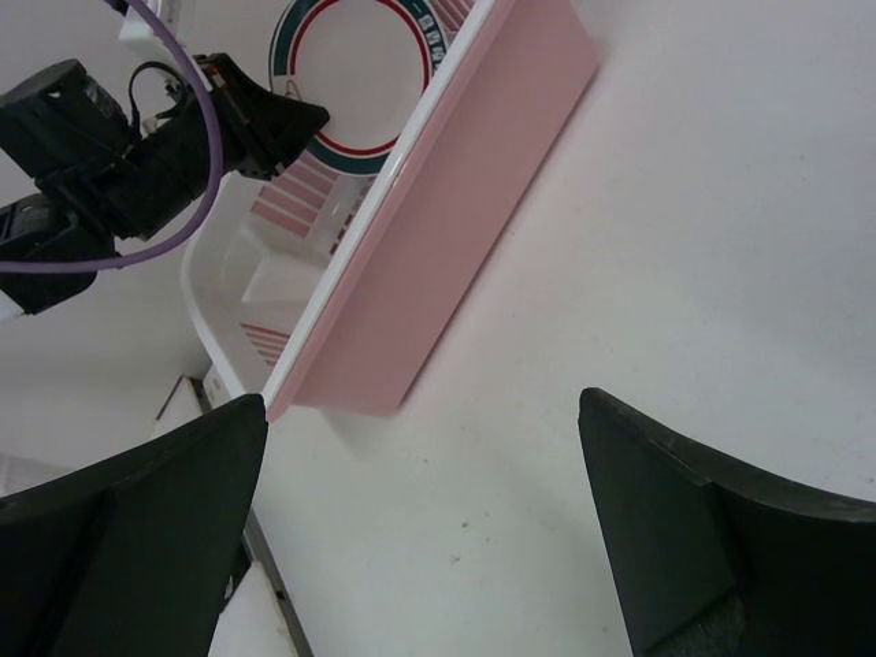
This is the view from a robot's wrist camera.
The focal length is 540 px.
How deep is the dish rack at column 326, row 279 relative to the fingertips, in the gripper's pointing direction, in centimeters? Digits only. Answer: 19.6
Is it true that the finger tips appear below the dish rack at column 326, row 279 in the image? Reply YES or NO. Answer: YES
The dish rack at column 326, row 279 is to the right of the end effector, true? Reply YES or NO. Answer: NO
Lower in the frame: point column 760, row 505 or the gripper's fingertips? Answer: point column 760, row 505
